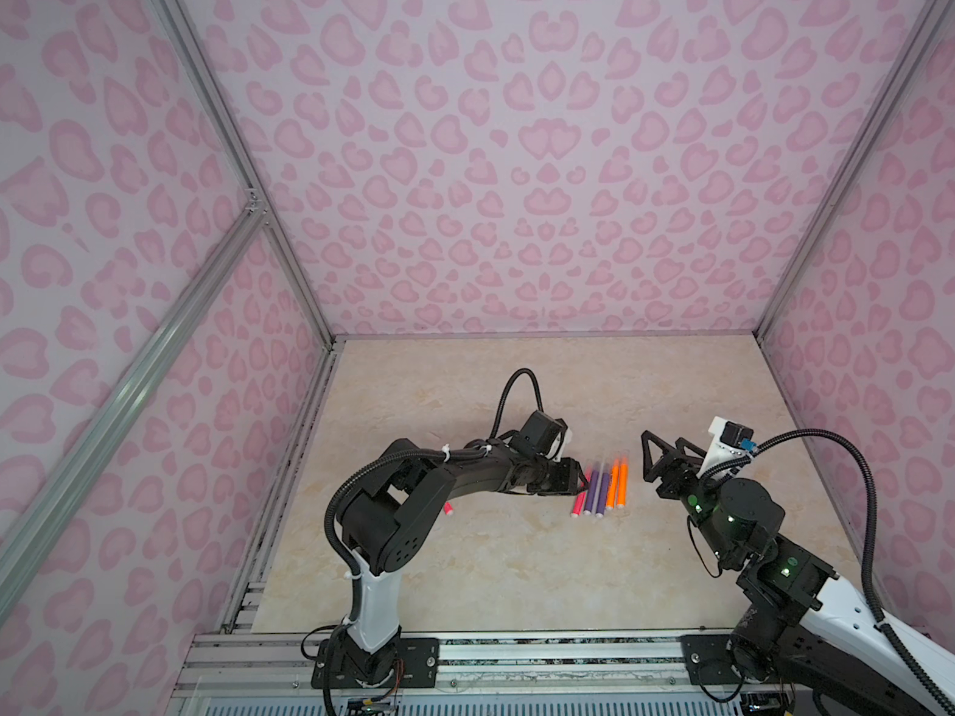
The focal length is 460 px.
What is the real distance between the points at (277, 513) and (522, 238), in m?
0.792
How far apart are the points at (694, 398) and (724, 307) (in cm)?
28.6
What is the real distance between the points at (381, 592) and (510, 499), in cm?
39.3
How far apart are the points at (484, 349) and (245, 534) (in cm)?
67.1
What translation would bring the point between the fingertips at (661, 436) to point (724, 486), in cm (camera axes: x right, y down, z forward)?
1.9, 3.6, -18.3
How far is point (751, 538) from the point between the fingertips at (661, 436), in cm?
22.0
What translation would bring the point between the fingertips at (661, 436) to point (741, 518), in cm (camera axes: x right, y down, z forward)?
2.7, 6.6, -21.0
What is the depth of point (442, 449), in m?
0.569
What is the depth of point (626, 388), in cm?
112.2
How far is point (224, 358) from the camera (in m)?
0.872
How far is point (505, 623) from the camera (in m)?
0.798
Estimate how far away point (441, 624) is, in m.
0.801
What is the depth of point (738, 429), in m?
0.613
